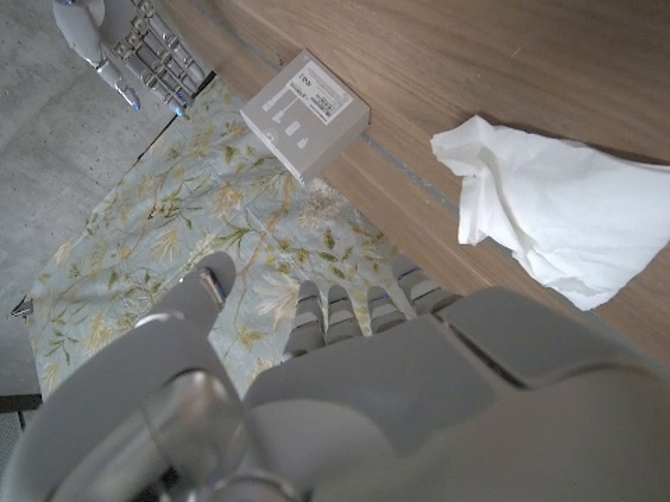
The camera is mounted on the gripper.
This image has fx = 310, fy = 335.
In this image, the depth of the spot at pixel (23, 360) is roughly 1.129 metres.
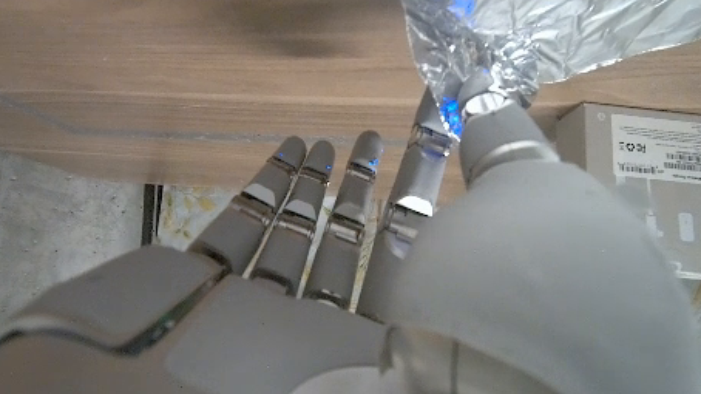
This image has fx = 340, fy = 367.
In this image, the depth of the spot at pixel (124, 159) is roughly 0.505 metres.
